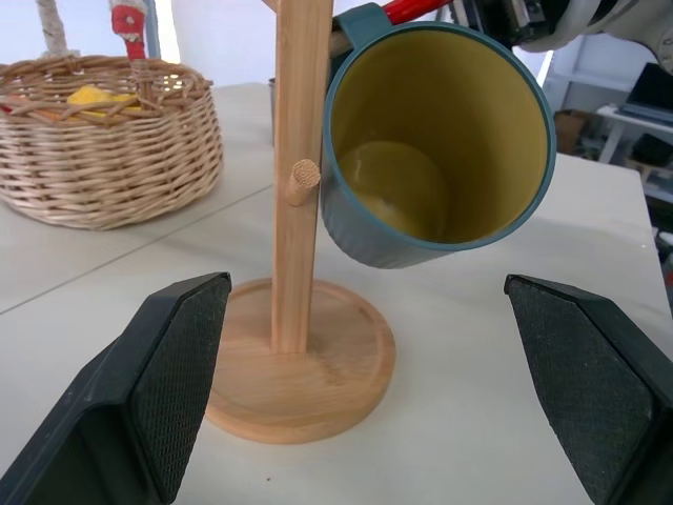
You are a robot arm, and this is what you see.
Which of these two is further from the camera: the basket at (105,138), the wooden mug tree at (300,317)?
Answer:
Farther: the basket
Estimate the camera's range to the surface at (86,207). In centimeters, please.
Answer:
About 33.4 centimeters from the camera.
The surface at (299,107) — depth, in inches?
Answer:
6.5 inches, roughly.
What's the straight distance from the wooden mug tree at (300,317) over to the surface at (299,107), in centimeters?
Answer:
Roughly 10.9 centimeters.
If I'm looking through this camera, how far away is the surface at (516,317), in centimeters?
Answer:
Roughly 10.0 centimeters.
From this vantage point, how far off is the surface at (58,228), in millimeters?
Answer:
That's 350 millimeters.
